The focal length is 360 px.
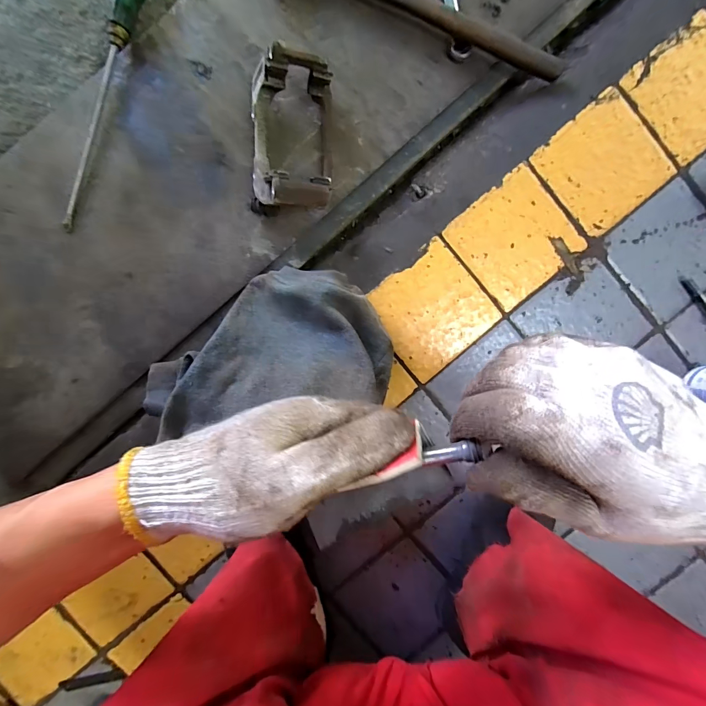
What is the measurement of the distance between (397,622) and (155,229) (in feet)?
2.233

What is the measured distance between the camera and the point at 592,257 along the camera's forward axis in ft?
1.672

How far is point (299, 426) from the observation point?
0.636 feet

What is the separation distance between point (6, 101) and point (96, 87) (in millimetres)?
128

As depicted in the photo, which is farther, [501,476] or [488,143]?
[488,143]

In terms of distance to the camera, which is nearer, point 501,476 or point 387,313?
point 501,476

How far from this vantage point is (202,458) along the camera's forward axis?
18.6cm

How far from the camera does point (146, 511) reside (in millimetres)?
179

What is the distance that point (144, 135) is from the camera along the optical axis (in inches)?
20.26

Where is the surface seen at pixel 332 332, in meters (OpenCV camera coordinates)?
(-0.026, -0.025, 0.449)

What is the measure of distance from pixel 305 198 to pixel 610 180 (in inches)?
16.65

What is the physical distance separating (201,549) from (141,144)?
0.593 metres

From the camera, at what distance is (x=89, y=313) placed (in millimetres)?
522

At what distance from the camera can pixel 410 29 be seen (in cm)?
50.3

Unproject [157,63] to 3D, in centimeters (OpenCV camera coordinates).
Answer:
(-27.8, -41.2, 51.6)

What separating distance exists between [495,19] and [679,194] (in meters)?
0.357

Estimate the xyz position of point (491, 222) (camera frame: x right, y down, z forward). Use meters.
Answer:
(0.192, -0.181, 0.504)

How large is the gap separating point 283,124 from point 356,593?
687mm

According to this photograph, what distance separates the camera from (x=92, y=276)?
521 mm

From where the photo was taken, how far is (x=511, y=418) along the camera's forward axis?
0.169 m

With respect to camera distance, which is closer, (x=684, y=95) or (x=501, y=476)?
(x=501, y=476)
